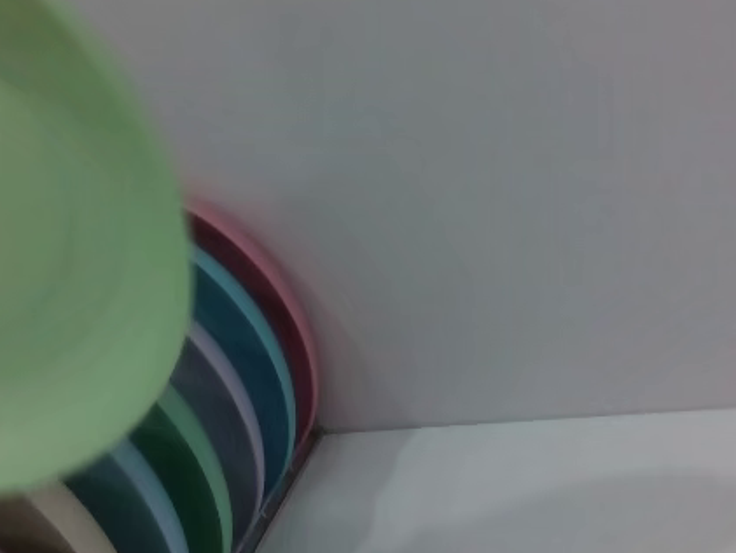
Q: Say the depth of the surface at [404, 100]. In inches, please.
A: 18
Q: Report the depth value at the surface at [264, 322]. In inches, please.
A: 20
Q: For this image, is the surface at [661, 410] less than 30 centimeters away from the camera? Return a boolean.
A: false
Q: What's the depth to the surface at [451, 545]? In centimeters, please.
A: 49
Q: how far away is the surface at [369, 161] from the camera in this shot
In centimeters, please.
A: 49
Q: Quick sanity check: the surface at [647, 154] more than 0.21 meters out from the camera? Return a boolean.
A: true
